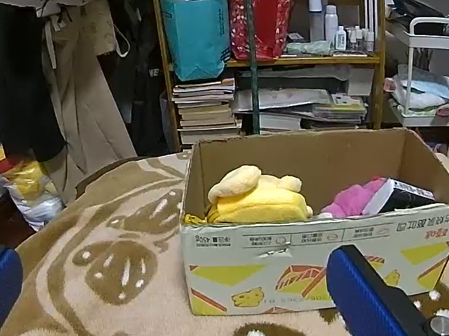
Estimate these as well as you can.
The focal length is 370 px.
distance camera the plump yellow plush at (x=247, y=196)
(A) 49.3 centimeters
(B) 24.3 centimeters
(B)
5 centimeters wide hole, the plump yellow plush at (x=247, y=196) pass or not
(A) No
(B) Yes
(B)
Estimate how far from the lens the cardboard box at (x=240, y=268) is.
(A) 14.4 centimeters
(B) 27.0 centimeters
(B)
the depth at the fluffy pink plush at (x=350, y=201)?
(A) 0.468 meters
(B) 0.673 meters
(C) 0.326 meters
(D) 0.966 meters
(C)
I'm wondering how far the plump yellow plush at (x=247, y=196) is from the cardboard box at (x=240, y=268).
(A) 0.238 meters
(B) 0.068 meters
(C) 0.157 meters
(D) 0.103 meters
(B)
